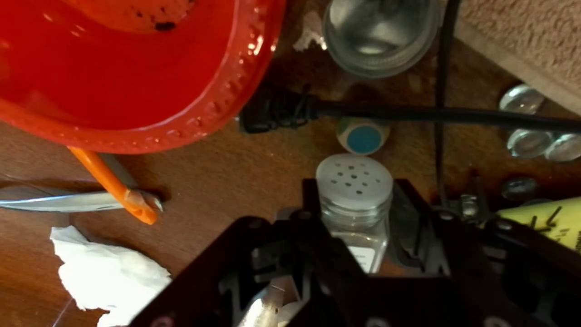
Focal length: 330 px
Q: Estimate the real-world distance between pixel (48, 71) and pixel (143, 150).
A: 5.3 cm
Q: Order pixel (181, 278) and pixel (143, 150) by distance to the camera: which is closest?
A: pixel (181, 278)
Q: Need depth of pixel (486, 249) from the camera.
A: 11.6 cm
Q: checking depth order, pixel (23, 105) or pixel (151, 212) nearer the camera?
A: pixel (23, 105)
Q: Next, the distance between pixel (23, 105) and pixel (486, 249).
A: 18.3 cm
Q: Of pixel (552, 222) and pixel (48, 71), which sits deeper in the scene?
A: pixel (552, 222)
